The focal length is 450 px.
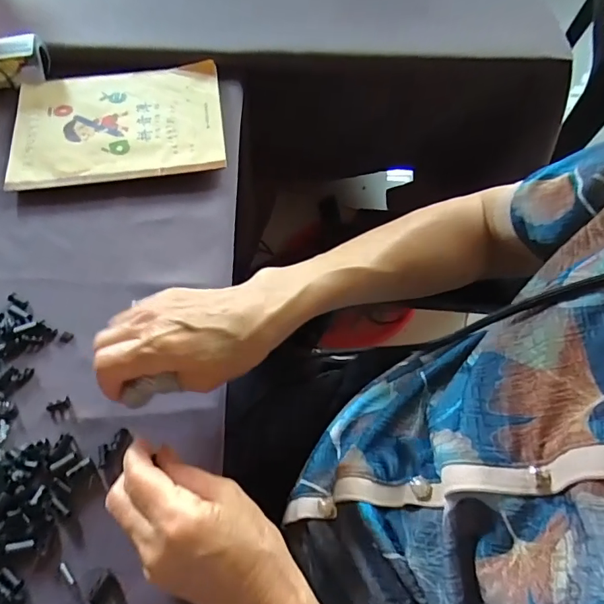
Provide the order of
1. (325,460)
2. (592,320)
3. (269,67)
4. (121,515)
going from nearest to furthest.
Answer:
(592,320) → (121,515) → (325,460) → (269,67)

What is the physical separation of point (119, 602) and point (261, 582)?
4.17 inches

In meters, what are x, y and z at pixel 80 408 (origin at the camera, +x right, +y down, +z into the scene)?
(-0.168, 0.080, 0.334)

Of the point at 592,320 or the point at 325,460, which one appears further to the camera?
the point at 325,460

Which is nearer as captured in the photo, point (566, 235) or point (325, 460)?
point (566, 235)

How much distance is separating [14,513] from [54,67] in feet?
1.489

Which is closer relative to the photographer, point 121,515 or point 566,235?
point 121,515

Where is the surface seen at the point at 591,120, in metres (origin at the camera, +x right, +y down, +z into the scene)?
(0.574, -0.366, 0.944)

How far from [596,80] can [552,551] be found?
0.995m

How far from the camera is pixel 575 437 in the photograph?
220mm

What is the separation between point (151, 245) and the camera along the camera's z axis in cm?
39.8

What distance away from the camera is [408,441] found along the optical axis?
0.317 metres

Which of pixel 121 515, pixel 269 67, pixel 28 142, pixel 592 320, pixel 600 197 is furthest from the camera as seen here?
pixel 269 67

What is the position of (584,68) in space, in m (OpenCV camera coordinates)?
(0.804, -0.672, 1.346)

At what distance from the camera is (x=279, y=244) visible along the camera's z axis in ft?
2.668

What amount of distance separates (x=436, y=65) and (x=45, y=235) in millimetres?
455

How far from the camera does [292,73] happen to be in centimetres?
50.6

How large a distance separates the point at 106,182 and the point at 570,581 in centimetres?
43.1

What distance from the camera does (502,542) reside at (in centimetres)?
24.5

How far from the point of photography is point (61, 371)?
1.130 feet

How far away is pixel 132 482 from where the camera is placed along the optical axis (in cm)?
25.6

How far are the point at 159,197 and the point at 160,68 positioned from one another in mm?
170

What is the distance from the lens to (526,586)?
22.4 cm
